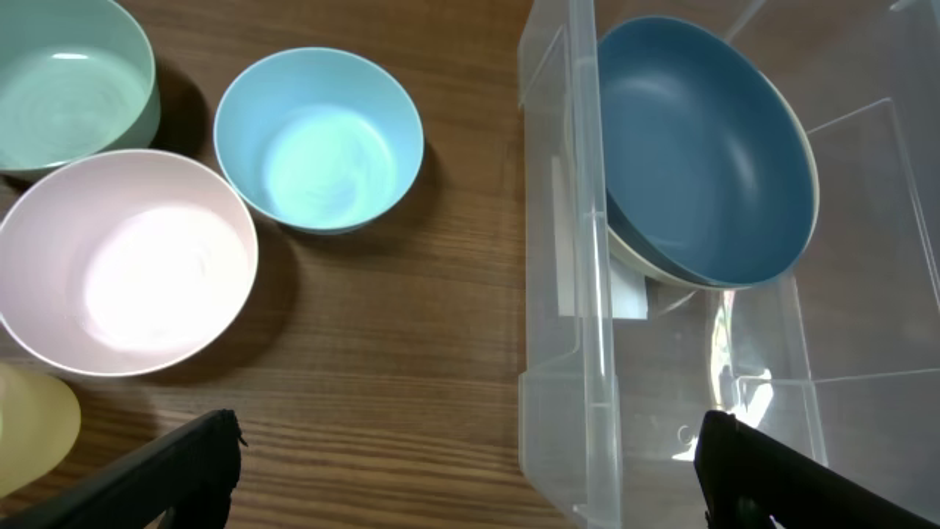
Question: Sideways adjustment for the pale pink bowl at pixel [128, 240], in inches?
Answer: left: 8

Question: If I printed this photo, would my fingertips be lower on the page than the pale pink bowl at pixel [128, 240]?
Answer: yes

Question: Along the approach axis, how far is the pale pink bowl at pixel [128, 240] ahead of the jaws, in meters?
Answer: 0.19

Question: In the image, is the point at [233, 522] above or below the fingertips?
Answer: below

